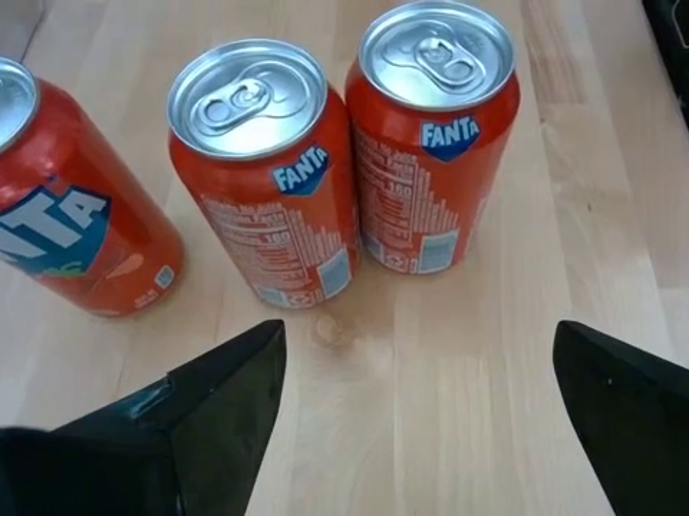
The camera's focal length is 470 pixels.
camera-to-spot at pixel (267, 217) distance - 0.168 meters.
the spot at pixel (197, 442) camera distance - 0.067 meters.
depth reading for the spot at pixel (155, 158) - 0.311 meters.
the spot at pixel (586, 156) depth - 0.286 meters.
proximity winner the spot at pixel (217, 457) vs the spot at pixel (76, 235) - The spot at pixel (217, 457).
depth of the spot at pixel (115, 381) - 0.248 meters.
